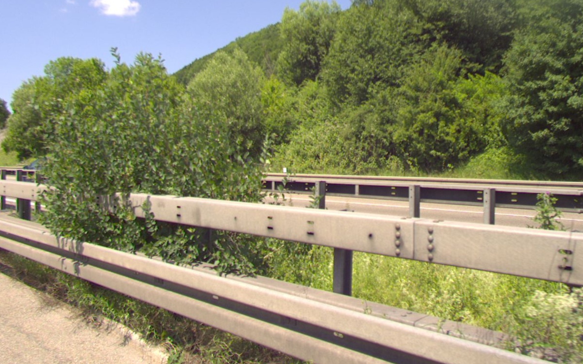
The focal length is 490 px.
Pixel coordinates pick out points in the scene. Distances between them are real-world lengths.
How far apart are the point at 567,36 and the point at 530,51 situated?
4.94ft

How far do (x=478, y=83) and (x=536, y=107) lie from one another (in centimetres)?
700

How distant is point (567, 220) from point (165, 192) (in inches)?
124

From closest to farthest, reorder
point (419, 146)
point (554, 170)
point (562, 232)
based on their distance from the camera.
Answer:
point (562, 232) < point (554, 170) < point (419, 146)

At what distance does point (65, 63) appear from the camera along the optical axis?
204 ft

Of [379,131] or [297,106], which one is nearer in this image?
[379,131]

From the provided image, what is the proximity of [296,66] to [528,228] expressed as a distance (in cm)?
3692

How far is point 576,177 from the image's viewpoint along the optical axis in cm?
2056

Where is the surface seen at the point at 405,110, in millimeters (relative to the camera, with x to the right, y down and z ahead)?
(6400, -3918, 26776)

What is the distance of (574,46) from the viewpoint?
19075 millimetres

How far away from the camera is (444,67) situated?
25505mm

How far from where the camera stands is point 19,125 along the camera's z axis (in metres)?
64.5

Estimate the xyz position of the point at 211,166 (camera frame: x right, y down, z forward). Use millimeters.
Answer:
(-664, -131, 4115)

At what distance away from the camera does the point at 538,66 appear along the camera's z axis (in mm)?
20037

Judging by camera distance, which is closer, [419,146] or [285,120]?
[419,146]

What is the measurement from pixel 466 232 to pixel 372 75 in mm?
22936

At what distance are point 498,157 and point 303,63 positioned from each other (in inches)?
872

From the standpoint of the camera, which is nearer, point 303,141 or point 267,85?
point 303,141

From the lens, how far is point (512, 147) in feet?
80.2

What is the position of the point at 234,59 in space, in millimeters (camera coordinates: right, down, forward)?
(-4420, -9345, 37985)

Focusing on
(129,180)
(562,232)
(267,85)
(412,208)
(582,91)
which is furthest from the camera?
(267,85)

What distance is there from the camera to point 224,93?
1374 inches

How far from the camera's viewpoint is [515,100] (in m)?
21.7
